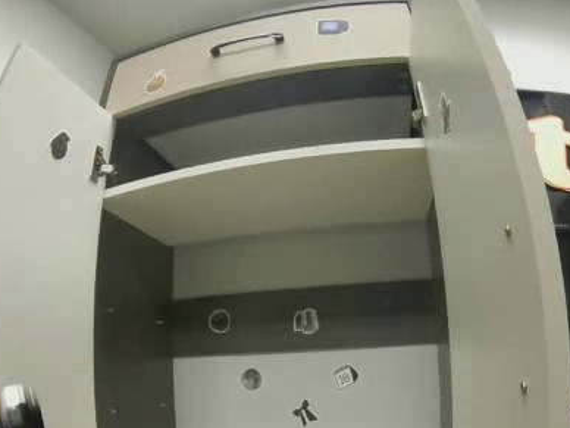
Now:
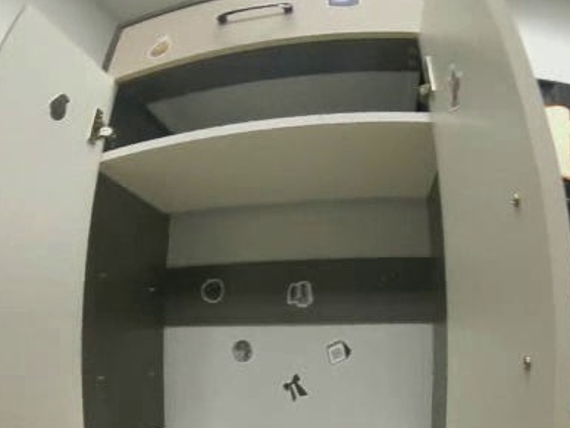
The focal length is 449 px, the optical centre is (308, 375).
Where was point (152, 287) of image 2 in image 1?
[159, 320]
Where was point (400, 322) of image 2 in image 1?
[404, 345]
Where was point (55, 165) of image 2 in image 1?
[59, 203]
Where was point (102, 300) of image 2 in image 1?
[111, 334]
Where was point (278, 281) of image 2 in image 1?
[283, 309]
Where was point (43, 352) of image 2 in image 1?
[57, 386]
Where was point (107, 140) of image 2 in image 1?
[109, 177]
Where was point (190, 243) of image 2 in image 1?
[195, 275]
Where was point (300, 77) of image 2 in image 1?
[293, 105]
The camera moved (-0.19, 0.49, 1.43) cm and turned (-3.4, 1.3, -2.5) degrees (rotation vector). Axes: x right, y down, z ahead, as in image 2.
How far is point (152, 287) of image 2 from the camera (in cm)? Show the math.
Match in image 1: (159, 320)
Lens distortion: too large to triangulate
Depth ≈ 72.1 cm
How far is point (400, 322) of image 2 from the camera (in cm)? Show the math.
Match in image 1: (404, 345)
Lens distortion: too large to triangulate
Depth ≈ 72.2 cm
